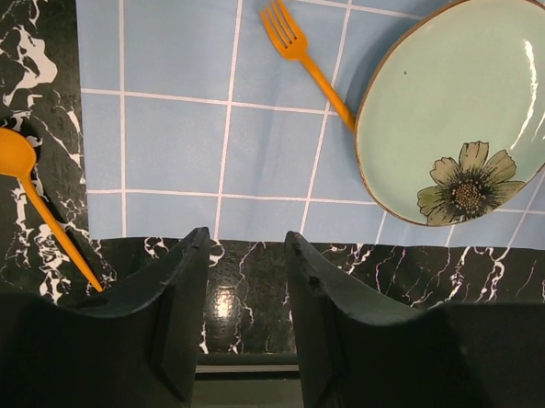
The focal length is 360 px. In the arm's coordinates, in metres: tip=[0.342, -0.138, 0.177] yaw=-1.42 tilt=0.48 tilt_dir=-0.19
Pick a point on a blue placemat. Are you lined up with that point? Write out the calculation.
Blue placemat: at (212, 132)
Spot straight below the gripper: (216, 135)
Offset right in the image ≈ -0.003 m
Offset up in the image ≈ 0.002 m
Image right, in the arm's axes = (cos(yaw), sin(yaw)) = (cos(-1.42), sin(-1.42)) = (0.150, -0.989)
Image up, in the arm's axes = (-sin(yaw), cos(yaw)) = (0.989, 0.150)
Move = offset right * image right + offset up * image up = -0.003 * (0.150, -0.989) + 0.002 * (0.989, 0.150) = (0.002, 0.003) m
Target = tip + move = (0.342, -0.138) + (0.002, 0.003) = (0.344, -0.135) m
Length of the move = sqrt(0.002^2 + 0.003^2) = 0.004 m
Lined up (within 0.02 m)? 0.004 < 0.02, so yes
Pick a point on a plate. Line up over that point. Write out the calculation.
Plate: at (449, 132)
Spot straight below the gripper: (216, 135)
Offset right in the image ≈ 0.208 m
Offset up in the image ≈ -0.001 m
Image right, in the arm's axes = (cos(yaw), sin(yaw)) = (cos(-1.42), sin(-1.42)) = (0.150, -0.989)
Image up, in the arm's axes = (-sin(yaw), cos(yaw)) = (0.989, 0.150)
Move = offset right * image right + offset up * image up = 0.208 * (0.150, -0.989) + (-0.001) * (0.989, 0.150) = (0.030, -0.206) m
Target = tip + move = (0.342, -0.138) + (0.030, -0.206) = (0.372, -0.344) m
Length of the move = sqrt(0.030^2 + (-0.206)^2) = 0.208 m
Lined up before moving (within 0.02 m)? 0.208 >= 0.02, so no
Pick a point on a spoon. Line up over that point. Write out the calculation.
Spoon: at (0, 150)
Spot straight below the gripper: (216, 135)
Offset right in the image ≈ -0.163 m
Offset up in the image ≈ -0.003 m
Image right, in the arm's axes = (cos(yaw), sin(yaw)) = (cos(-1.42), sin(-1.42)) = (0.150, -0.989)
Image up, in the arm's axes = (-sin(yaw), cos(yaw)) = (0.989, 0.150)
Move = offset right * image right + offset up * image up = -0.163 * (0.150, -0.989) + (-0.003) * (0.989, 0.150) = (-0.027, 0.161) m
Target = tip + move = (0.342, -0.138) + (-0.027, 0.161) = (0.315, 0.023) m
Length of the move = sqrt((-0.027)^2 + 0.161^2) = 0.163 m
Lined up before moving (within 0.02 m)? 0.163 >= 0.02, so no
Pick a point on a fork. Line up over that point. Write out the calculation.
Fork: at (289, 39)
Spot straight below the gripper: (216, 135)
Offset right in the image ≈ 0.057 m
Offset up in the image ≈ 0.074 m
Image right, in the arm's axes = (cos(yaw), sin(yaw)) = (cos(-1.42), sin(-1.42)) = (0.150, -0.989)
Image up, in the arm's axes = (-sin(yaw), cos(yaw)) = (0.989, 0.150)
Move = offset right * image right + offset up * image up = 0.057 * (0.150, -0.989) + 0.074 * (0.989, 0.150) = (0.082, -0.045) m
Target = tip + move = (0.342, -0.138) + (0.082, -0.045) = (0.424, -0.183) m
Length of the move = sqrt(0.082^2 + (-0.045)^2) = 0.094 m
Lined up before moving (within 0.02 m)? 0.094 >= 0.02, so no
